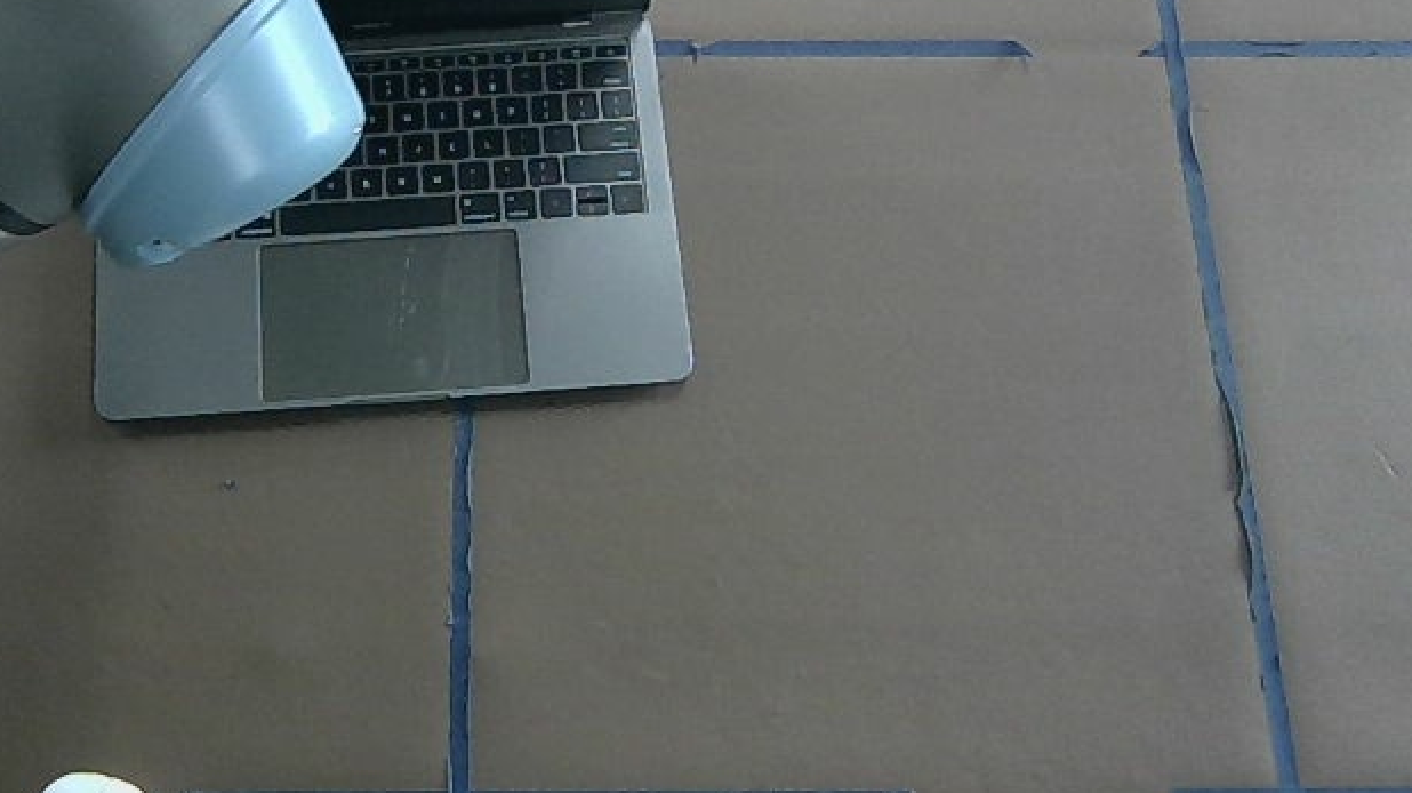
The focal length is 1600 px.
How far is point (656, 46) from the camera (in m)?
0.90
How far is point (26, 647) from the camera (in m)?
0.78
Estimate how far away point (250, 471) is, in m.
0.81
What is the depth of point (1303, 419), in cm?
82.6
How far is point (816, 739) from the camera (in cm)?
76.7
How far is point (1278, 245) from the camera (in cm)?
85.8
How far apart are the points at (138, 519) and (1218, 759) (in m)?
0.54
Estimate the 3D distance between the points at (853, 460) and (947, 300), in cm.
10.4
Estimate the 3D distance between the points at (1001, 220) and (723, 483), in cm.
21.3
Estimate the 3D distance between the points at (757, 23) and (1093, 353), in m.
0.25
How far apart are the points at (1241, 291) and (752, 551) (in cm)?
30.3
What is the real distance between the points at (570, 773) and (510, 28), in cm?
39.6
